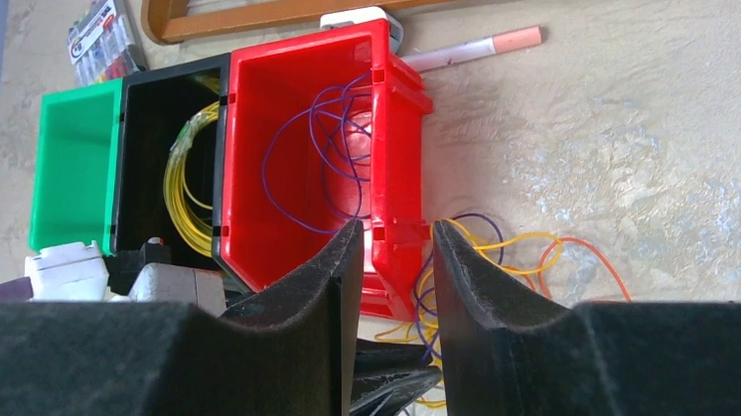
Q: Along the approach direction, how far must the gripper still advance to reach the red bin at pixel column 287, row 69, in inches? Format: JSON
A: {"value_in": 6.5}
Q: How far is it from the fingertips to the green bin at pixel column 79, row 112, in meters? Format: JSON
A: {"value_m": 0.402}
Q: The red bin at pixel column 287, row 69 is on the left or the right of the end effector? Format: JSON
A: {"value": "left"}
